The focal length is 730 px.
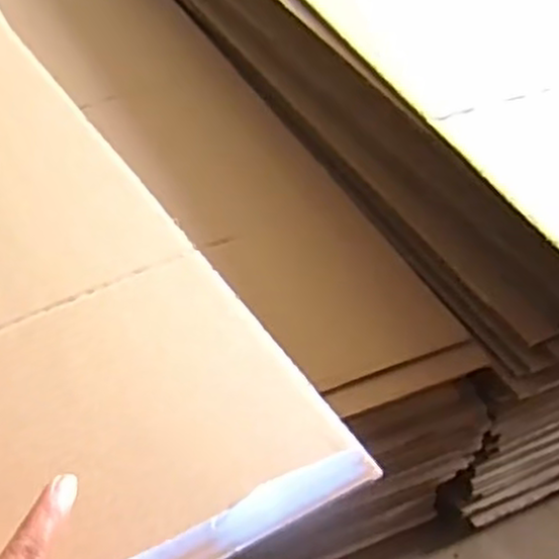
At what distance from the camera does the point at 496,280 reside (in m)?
0.688

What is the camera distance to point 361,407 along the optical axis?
60.4 centimetres

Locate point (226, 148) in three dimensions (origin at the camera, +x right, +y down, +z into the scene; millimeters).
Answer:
(-63, -145, 829)

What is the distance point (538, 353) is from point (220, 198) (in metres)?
0.329

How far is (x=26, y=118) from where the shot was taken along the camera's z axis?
1.960 feet

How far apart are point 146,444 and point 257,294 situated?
30.5 centimetres

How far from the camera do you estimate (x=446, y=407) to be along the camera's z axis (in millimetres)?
662

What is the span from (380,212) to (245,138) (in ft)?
0.591

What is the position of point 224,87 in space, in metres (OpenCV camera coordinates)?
(-0.072, -0.233, 0.915)

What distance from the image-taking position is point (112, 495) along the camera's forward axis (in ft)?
1.212

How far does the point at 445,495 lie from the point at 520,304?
23.1 cm

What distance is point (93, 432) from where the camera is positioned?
39.6 cm

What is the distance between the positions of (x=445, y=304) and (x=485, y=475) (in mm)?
194

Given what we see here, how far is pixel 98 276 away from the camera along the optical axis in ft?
1.561

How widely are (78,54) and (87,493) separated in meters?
0.735

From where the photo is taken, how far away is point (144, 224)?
51.0 cm

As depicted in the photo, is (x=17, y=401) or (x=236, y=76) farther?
(x=236, y=76)

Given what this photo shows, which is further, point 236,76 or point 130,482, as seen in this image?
point 236,76

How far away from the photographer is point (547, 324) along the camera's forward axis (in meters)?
0.648

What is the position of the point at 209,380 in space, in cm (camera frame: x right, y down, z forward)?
(-4.2, 5.9, 42.1)
